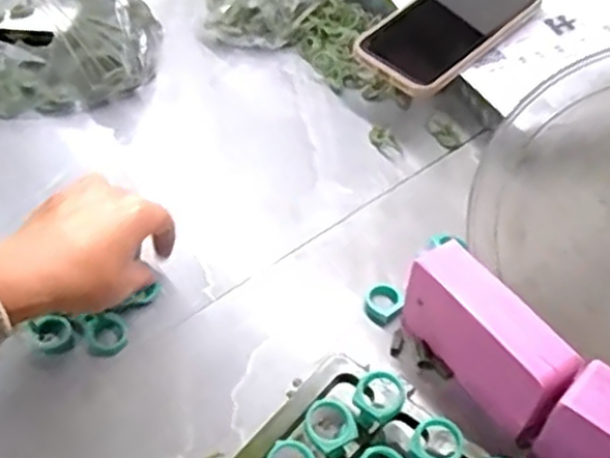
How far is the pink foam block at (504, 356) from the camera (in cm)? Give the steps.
Endpoints: (410, 269), (554, 405)
Real size ≈ 11.8 cm
Size in the image = √((554 − 410)² + (405 − 269)²) = 198 px
Focal length ≈ 770 px
Distance = focal length × real size / size in the image = 770 × 11.8 / 198 = 45.9 cm
